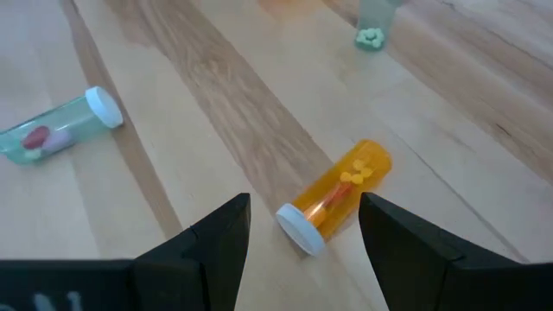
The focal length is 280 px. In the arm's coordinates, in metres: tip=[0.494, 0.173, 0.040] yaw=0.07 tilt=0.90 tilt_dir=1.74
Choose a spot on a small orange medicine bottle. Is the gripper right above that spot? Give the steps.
Small orange medicine bottle: at (309, 218)
Where the gripper would land: (309, 221)
Offset right in the image ≈ 0.000 m
Offset up in the image ≈ 0.003 m
Image right, in the arm's axes = (cos(yaw), sin(yaw)) = (cos(0.07), sin(0.07)) = (0.998, 0.070)
Image up, in the arm's axes = (-sin(yaw), cos(yaw)) = (-0.070, 0.998)
Move = offset right * image right + offset up * image up = 0.000 * (0.998, 0.070) + 0.003 * (-0.070, 0.998) = (0.000, 0.003) m
Target = tip + move = (0.494, 0.173) + (0.000, 0.003) = (0.494, 0.176) m
Length of the move = sqrt(0.000^2 + 0.003^2) = 0.003 m
Lined up (within 0.02 m)? 0.003 < 0.02, so yes
